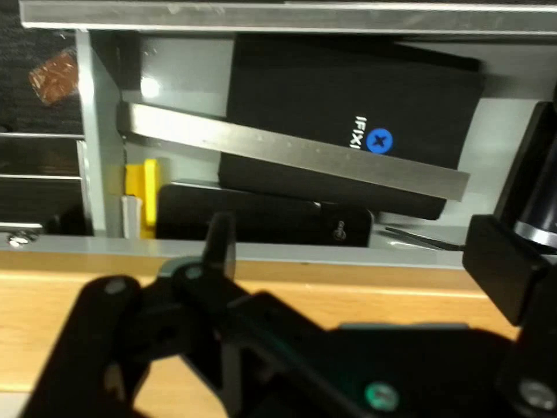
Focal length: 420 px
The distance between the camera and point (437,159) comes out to 0.35 m.
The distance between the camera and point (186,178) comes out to 0.40 m.
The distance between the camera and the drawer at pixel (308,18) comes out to 0.29 m.
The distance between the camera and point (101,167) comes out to 0.36 m.
